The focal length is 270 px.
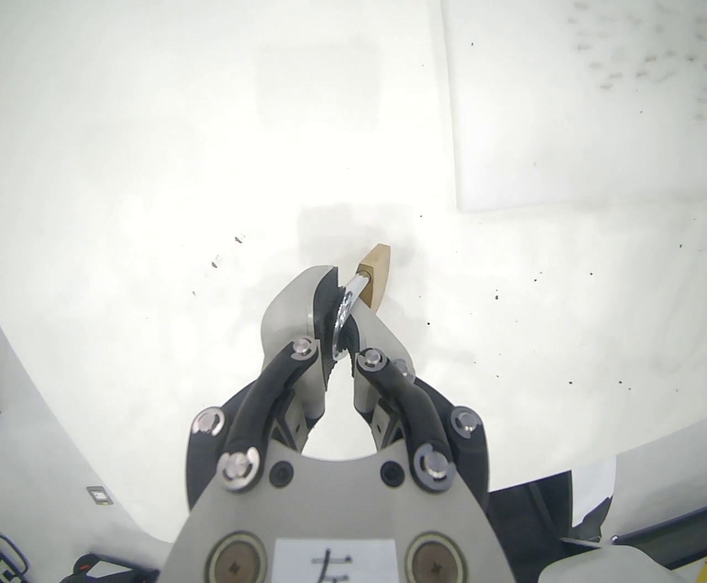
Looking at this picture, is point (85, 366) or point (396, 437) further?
point (85, 366)

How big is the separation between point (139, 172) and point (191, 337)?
11.0 cm

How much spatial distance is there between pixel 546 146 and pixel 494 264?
0.230 ft

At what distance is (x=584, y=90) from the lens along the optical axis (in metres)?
0.128

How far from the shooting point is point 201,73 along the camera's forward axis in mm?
137

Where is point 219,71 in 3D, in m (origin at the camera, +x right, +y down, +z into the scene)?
(-0.069, -0.121, 0.137)

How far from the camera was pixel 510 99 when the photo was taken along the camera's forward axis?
0.133 metres

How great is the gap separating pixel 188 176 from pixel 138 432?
0.211 m

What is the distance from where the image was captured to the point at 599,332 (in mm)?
173

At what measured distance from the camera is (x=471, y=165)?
145 mm

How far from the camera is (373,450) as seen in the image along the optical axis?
208 mm

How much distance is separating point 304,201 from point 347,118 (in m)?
0.050

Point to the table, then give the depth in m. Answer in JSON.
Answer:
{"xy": [165, 165], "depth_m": 0.152}

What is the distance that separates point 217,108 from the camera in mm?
142

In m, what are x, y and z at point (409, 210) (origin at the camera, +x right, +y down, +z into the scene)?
(0.038, -0.049, 0.155)

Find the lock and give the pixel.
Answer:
(376,271)

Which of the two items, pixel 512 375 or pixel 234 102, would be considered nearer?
pixel 234 102

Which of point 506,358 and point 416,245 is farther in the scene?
point 506,358

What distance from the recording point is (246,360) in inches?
7.40
